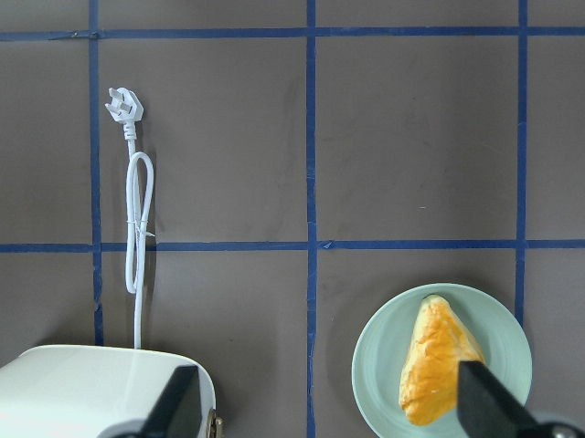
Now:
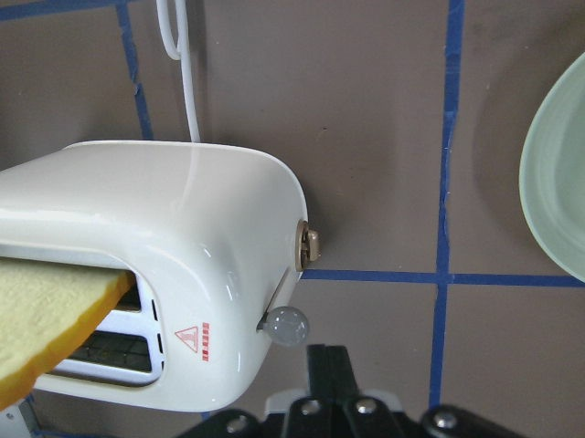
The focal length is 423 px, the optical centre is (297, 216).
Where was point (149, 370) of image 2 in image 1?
out of view
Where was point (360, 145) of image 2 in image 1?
[255, 352]
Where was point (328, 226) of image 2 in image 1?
[230, 410]
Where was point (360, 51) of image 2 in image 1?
[256, 294]
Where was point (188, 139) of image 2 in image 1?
[132, 345]
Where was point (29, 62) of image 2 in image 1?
[13, 282]
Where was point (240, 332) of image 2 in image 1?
out of view
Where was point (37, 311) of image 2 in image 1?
out of view
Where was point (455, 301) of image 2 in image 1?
out of view
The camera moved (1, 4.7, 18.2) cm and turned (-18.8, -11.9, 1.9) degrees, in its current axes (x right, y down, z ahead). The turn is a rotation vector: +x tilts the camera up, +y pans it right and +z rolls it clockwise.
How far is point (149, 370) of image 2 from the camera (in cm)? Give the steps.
Match in image 1: out of view, so can't triangulate
Depth ≈ 24.4 cm
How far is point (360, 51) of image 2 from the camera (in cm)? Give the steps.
Match in image 1: (256, 294)
Lens distortion: small
Corrected for the turn = (256, 294) rotated by (18.8, 11.9, -1.9) degrees = (345, 153)
Disparity in y = 153 - 51 = 102 px
Pixels from centre = 153 - 216 = -63 px
Depth = (focal length * move down - pixels from centre * move ahead) / disparity = (423 * 4.7 - (-63) * 18.2) / 102 = (1988.1 - (-1146.6)) / 102 = 3134.7 / 102 = 30.7 cm
